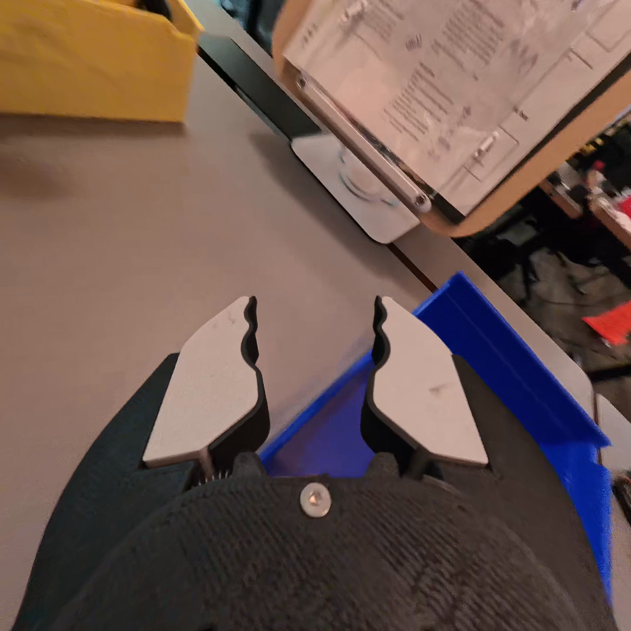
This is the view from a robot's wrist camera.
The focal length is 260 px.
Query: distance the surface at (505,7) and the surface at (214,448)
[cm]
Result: 42.2 centimetres
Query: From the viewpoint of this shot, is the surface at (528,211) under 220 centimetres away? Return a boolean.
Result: true
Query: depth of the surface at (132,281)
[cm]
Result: 22.9 centimetres
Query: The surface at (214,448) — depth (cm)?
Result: 6.3 centimetres
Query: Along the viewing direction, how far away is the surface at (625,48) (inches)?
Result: 9.2 inches
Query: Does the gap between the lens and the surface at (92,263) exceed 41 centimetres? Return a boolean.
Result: false
